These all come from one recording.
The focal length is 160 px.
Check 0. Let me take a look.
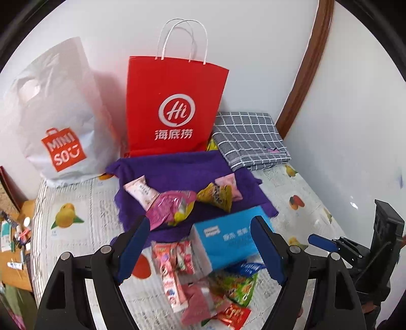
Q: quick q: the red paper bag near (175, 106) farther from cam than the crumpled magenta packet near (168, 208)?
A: Yes.
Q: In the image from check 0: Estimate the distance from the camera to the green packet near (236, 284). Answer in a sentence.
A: The green packet near (236, 284) sits about 207 millimeters away.
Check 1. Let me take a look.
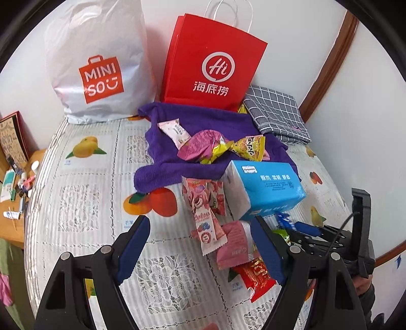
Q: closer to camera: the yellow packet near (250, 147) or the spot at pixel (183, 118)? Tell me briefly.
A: The yellow packet near (250, 147).
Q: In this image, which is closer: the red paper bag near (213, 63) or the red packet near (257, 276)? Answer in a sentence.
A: The red packet is closest.
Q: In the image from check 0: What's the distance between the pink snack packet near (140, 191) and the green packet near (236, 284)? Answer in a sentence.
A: I get 258 millimeters.
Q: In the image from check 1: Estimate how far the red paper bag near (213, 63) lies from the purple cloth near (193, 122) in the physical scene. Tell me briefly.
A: Close to 162 millimeters.
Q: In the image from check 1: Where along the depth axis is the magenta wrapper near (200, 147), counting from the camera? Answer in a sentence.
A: The depth is 253 millimeters.
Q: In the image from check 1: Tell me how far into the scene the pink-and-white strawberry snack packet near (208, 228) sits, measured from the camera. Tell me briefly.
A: Looks like 177 millimeters.
